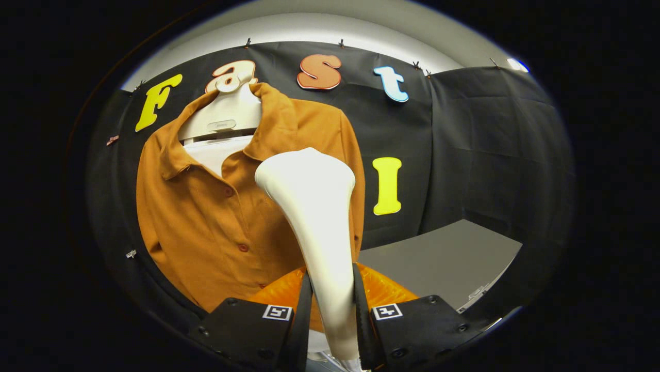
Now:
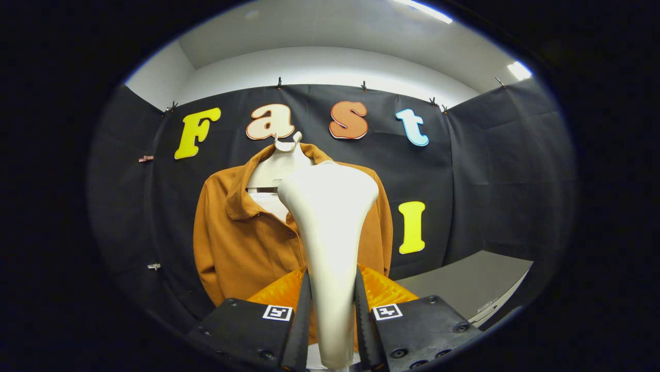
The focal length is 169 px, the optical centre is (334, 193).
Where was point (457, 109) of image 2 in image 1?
[442, 75]
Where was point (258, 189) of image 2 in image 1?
[194, 139]
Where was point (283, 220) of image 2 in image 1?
[218, 173]
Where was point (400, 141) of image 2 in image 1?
[377, 95]
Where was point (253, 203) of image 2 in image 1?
[184, 155]
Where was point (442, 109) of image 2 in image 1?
[426, 73]
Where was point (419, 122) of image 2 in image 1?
[400, 80]
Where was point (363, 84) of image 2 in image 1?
[340, 42]
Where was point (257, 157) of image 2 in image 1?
[195, 103]
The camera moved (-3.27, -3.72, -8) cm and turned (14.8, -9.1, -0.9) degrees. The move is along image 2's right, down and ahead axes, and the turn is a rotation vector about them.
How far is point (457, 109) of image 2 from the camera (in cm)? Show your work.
Same point in image 1: (442, 75)
Lens distortion: too large to triangulate
Depth ~ 87.8 cm
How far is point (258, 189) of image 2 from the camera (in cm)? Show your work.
Same point in image 1: (194, 139)
Lens distortion: too large to triangulate
Depth ~ 31.1 cm
